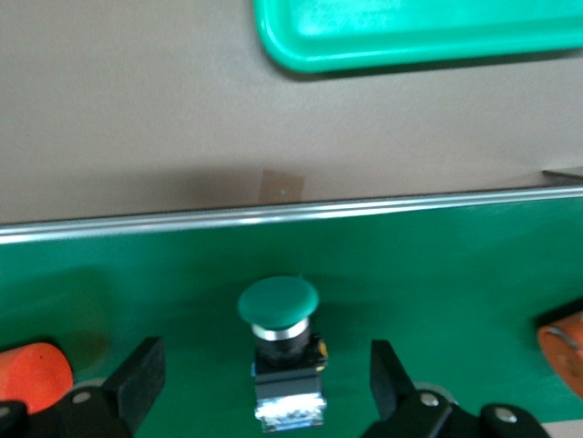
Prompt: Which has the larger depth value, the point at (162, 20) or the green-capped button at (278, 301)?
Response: The point at (162, 20)

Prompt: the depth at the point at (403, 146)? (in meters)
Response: About 0.243 m

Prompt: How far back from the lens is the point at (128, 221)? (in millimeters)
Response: About 185 mm

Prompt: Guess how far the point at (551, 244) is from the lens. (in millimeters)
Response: About 193 mm

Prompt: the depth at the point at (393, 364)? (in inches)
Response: About 4.9 in

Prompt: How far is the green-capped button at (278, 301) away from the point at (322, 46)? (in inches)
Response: About 5.9 in

